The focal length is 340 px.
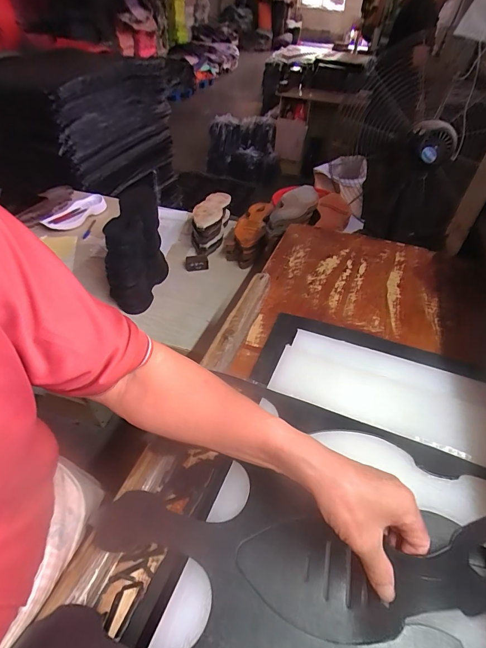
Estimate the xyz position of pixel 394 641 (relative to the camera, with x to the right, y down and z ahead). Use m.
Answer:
(0.130, 0.273, 0.292)

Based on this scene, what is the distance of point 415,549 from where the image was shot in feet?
0.993

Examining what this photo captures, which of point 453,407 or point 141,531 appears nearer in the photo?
point 141,531

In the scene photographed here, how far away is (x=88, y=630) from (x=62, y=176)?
1786mm

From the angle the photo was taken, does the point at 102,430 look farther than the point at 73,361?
Yes

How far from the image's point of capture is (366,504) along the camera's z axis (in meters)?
0.286

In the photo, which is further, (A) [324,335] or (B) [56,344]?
(A) [324,335]

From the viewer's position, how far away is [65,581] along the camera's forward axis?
334mm

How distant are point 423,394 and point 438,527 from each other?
0.573 feet

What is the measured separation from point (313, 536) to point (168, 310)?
2.342ft

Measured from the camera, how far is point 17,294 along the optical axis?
23.7cm

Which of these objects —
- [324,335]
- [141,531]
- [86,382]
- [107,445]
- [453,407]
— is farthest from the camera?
[107,445]

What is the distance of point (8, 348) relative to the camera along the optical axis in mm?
237

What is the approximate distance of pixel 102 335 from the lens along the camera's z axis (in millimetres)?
299

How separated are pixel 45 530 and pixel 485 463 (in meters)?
0.493

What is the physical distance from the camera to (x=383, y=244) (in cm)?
84.5

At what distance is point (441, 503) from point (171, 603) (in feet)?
0.979

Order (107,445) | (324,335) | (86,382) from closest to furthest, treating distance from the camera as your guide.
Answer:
(86,382), (324,335), (107,445)

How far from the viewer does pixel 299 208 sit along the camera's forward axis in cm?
103.2

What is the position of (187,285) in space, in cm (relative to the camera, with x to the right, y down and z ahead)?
(-17.2, -12.1, 104.6)

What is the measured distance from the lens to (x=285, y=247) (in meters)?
0.838

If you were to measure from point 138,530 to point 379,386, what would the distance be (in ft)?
1.183

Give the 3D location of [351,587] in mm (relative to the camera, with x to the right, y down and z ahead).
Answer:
(102, 248, 319)
